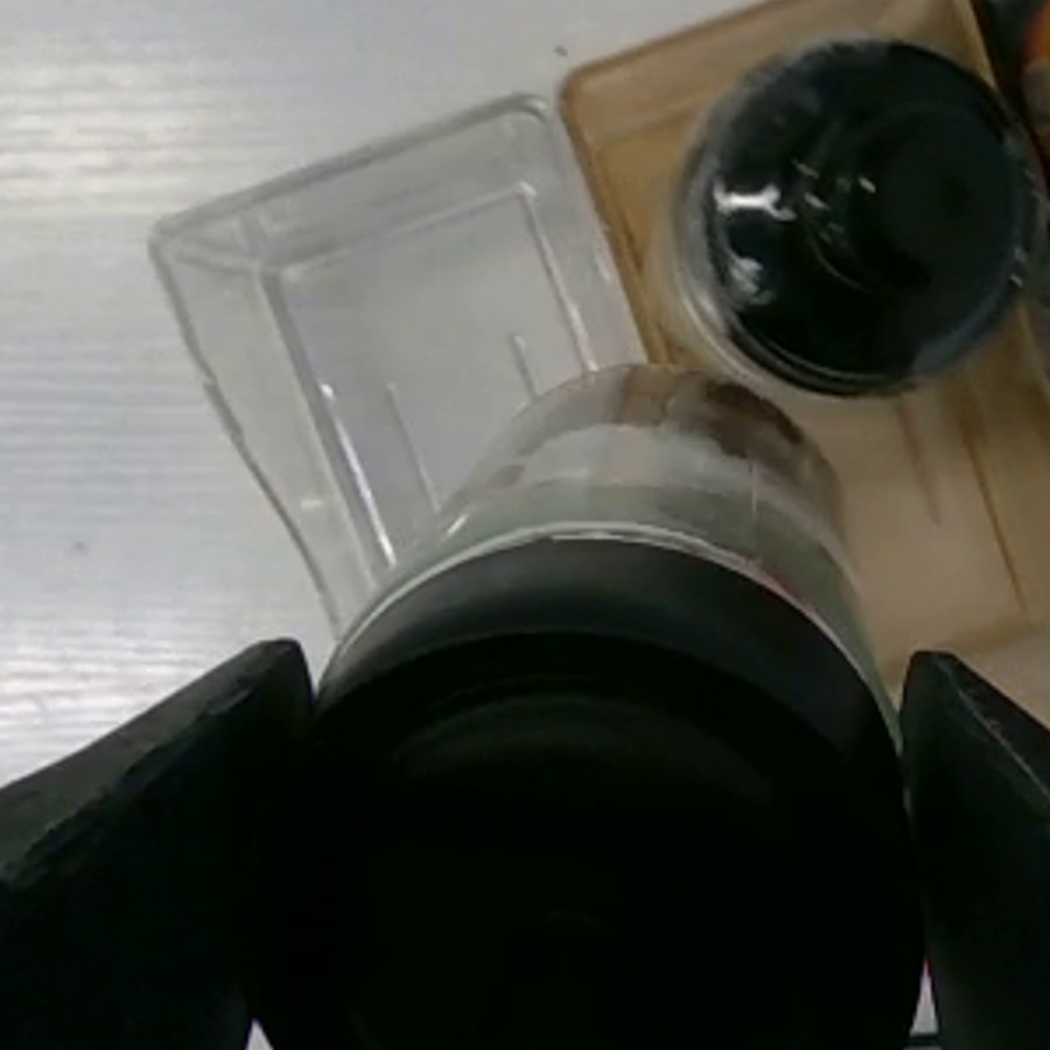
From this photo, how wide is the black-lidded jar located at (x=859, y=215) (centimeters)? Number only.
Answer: 5.6
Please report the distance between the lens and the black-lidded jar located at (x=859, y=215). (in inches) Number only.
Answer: 7.6
